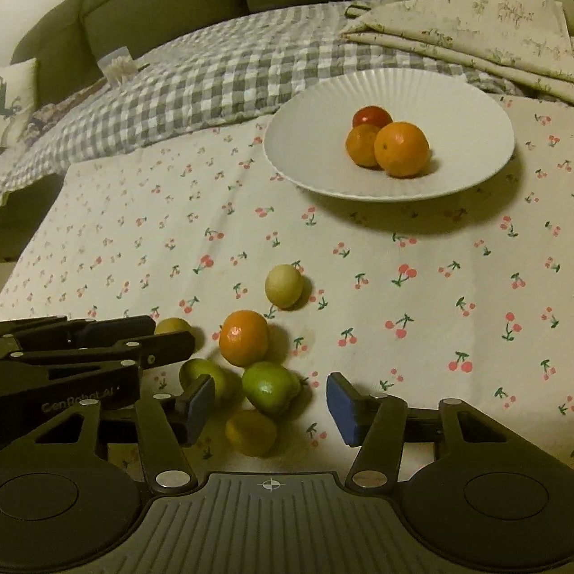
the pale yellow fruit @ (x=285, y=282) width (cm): 2.5
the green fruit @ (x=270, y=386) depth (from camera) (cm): 16.7
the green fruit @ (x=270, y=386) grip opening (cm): 2.9
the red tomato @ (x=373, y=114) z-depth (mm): 248
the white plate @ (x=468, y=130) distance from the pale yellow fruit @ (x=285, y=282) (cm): 20.5
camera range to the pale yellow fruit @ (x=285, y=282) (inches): 8.2
